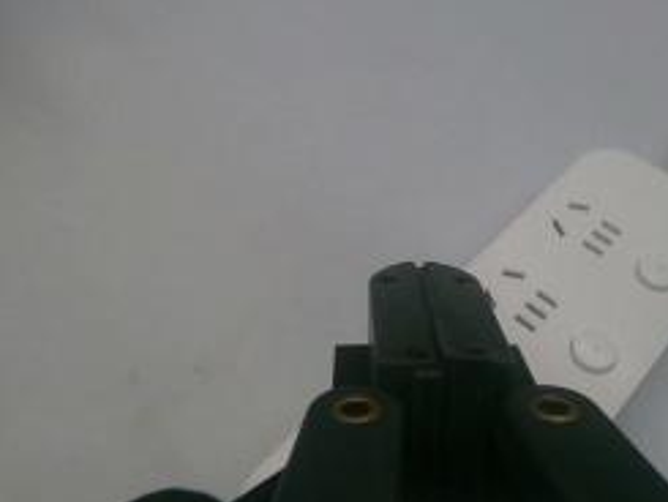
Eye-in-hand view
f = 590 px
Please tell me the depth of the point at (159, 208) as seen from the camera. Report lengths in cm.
26.8 cm
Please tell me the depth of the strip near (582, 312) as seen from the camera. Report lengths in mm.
194 mm
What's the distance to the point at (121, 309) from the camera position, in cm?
23.8 cm
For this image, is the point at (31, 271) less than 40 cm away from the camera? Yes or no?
yes
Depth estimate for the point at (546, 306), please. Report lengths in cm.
19.6 cm
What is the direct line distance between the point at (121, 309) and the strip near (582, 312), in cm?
17.3 cm
